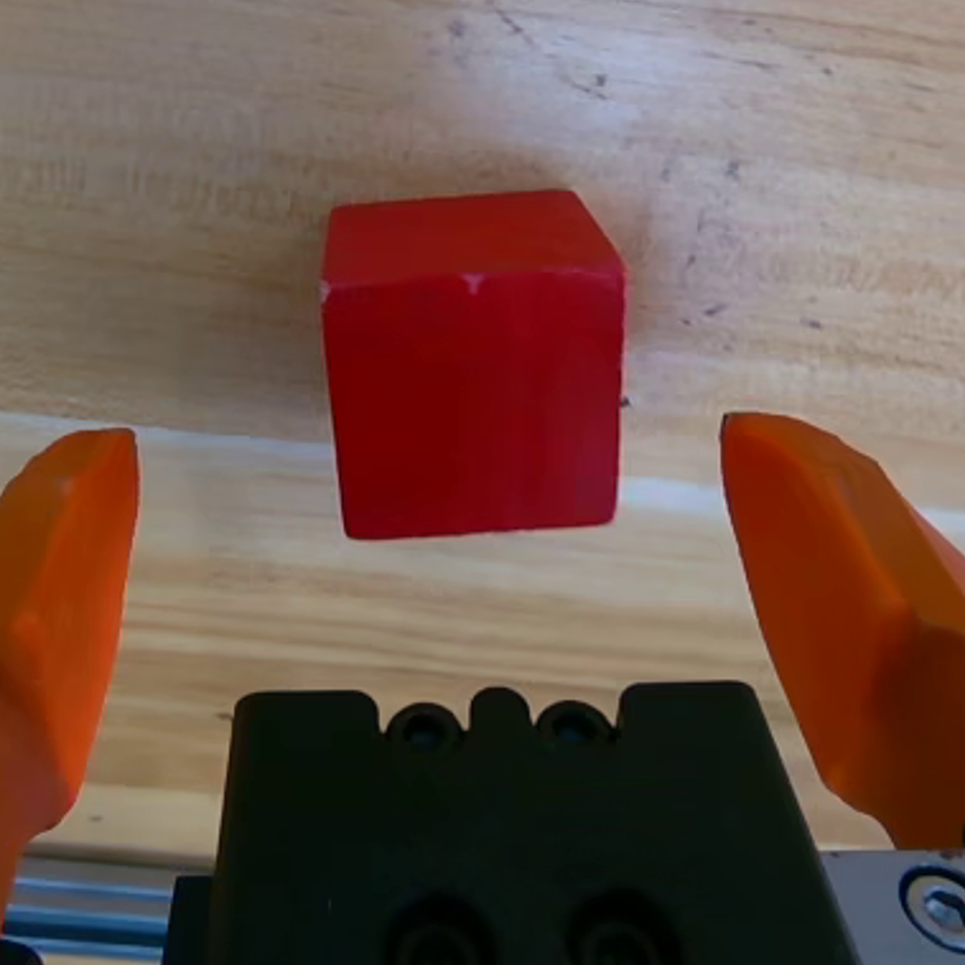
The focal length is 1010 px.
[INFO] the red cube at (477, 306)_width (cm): 4
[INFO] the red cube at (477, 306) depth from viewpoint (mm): 130
